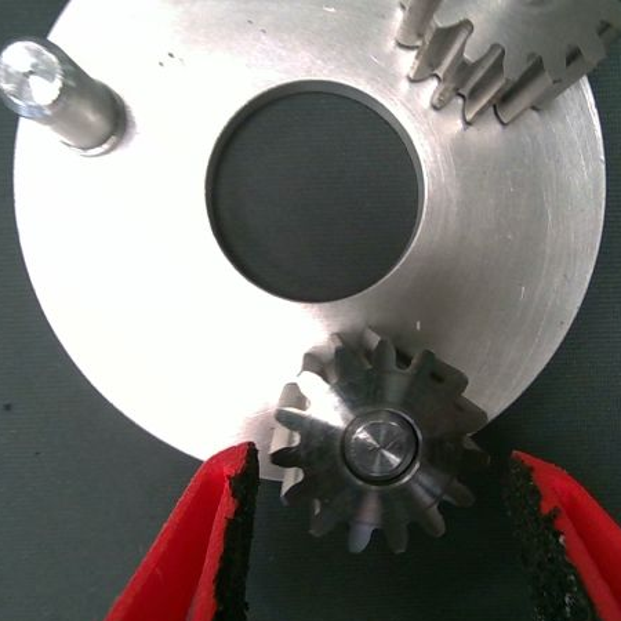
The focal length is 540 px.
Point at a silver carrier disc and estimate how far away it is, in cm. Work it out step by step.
Location: (192, 351)
Edge pixels: (20, 229), (600, 229)
Size in the image = 600 - 20 = 580 px
Actual size ≈ 13.0 cm
Depth = focal length × actual size / size in the image = 540 × 13.0 / 580 = 12.1 cm
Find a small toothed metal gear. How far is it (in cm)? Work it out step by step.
Location: (376, 427)
Edge pixels: (277, 413), (456, 473)
Size in the image = √((456 - 277)² + (473 - 413)²) = 189 px
Actual size ≈ 3.3 cm
Depth = focal length × actual size / size in the image = 540 × 3.3 / 189 = 9.4 cm
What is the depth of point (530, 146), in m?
0.118
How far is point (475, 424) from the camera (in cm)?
9.6
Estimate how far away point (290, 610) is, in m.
0.138
